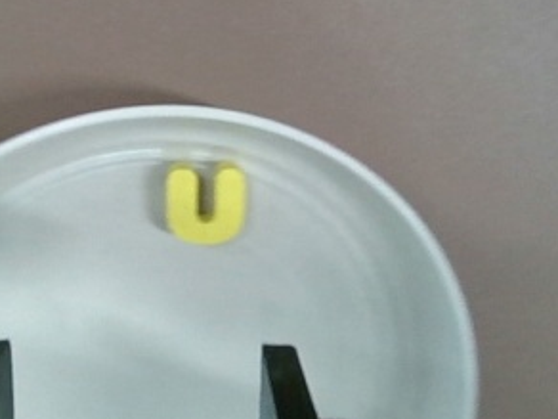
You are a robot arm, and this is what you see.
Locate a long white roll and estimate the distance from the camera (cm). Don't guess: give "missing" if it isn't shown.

missing

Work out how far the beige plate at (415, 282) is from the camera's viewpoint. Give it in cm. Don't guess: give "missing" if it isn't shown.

24.0

